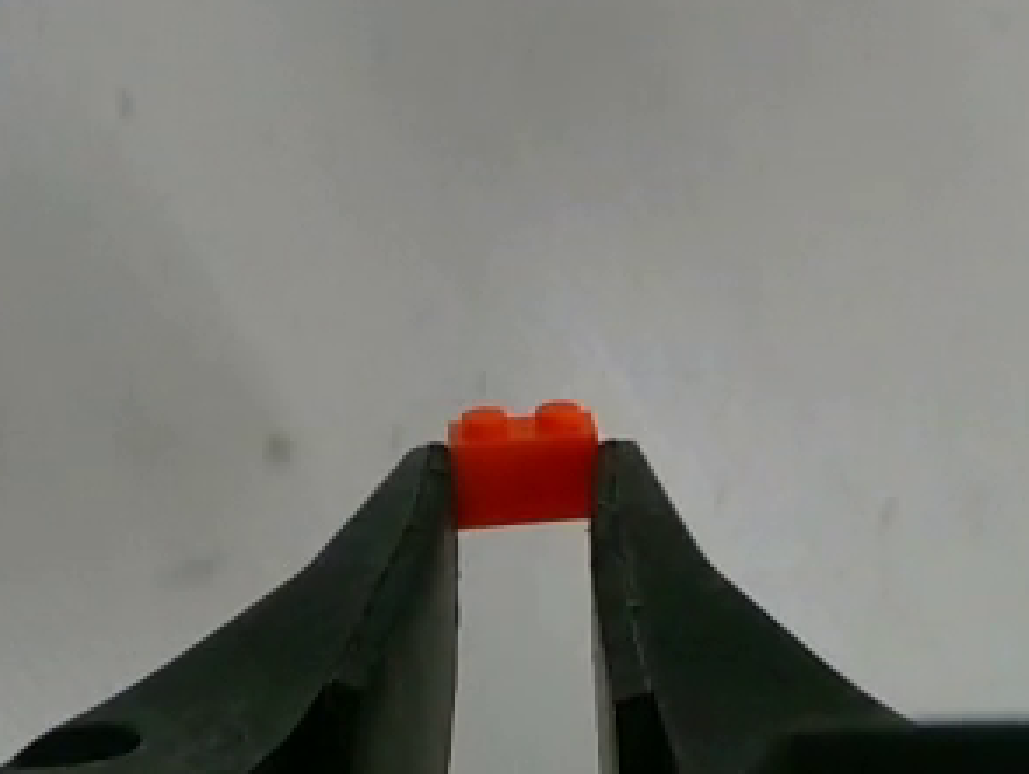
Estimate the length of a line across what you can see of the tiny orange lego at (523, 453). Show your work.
True span ≈ 1.1 cm
Opposite edges: (520, 414), (529, 522)
Span in pixels = sqrt((529 - 520)^2 + (522 - 414)^2) = 108 px
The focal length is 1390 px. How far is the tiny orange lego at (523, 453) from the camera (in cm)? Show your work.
Depth = focal length * true span / span in pixels = 1390 * 1.1 / 108 = 14.2 cm
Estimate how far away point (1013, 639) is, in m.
0.29
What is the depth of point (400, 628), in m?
0.10
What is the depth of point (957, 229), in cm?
29.3
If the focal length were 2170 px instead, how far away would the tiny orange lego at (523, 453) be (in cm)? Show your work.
Depth = focal length * true span / span in pixels = 2170 * 1.1 / 108 = 22.1 cm
